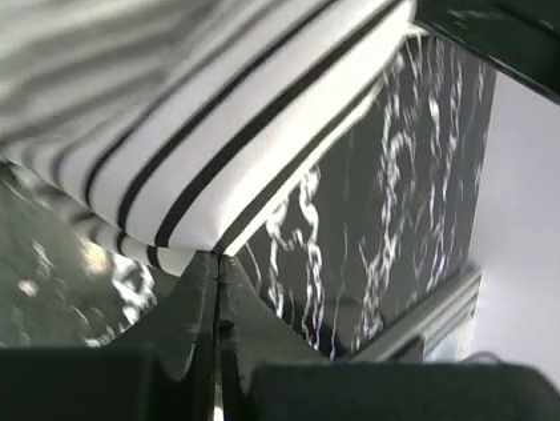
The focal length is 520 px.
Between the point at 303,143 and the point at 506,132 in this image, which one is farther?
the point at 506,132

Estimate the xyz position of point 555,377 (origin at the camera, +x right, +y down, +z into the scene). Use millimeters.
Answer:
(406, 247, 817)

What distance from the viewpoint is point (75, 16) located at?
22.3 cm

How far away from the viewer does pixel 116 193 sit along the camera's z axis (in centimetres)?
17.3

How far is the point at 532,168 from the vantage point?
744mm

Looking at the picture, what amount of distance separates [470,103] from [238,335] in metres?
0.61

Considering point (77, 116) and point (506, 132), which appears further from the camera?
point (506, 132)

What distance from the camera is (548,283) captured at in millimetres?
781

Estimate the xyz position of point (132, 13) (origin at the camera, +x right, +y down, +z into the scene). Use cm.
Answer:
(-7.1, -9.5, 24.2)

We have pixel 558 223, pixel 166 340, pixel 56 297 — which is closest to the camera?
pixel 166 340

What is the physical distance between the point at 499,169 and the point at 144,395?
0.80m

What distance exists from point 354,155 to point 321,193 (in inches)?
2.07

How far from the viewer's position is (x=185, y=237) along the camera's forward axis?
6.47 inches

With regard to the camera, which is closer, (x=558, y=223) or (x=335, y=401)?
(x=335, y=401)

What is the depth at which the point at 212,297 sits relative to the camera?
0.336 ft

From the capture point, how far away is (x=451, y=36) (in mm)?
250

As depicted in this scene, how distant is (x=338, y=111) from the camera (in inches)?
8.28

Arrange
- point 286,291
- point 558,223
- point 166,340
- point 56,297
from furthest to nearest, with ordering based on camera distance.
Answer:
point 558,223
point 286,291
point 56,297
point 166,340

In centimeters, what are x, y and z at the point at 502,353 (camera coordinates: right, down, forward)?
(34.8, 22.5, 86.1)

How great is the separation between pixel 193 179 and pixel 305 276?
28.1cm

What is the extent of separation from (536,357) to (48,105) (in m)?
0.82

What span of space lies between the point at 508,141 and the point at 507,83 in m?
0.09

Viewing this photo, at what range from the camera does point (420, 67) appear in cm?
51.0
